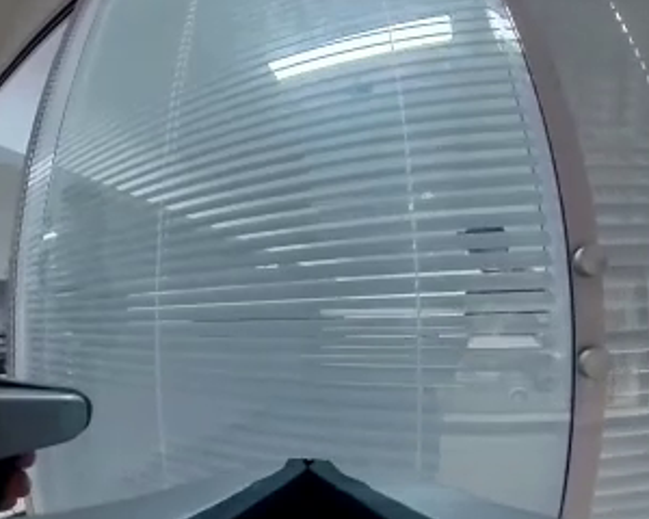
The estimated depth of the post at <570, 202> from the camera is 28.5cm.
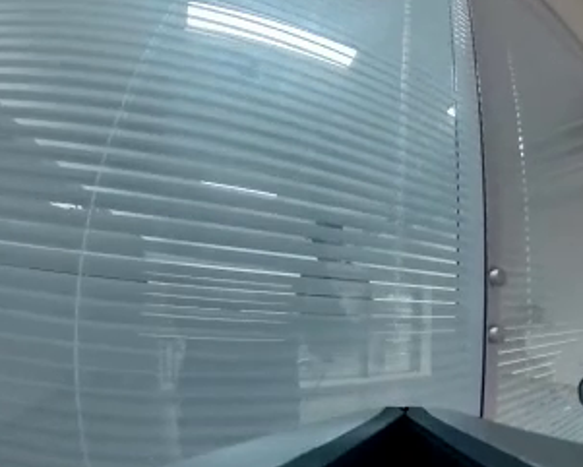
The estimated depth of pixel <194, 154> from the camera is 33.2cm.
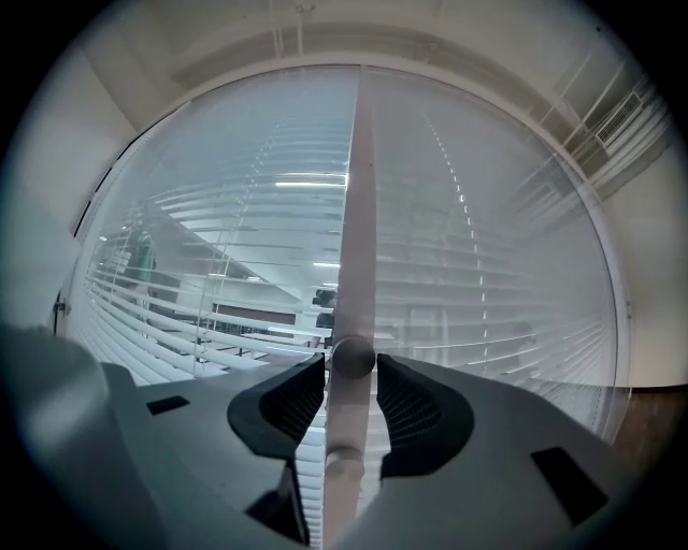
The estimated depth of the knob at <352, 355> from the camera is 11.1cm.
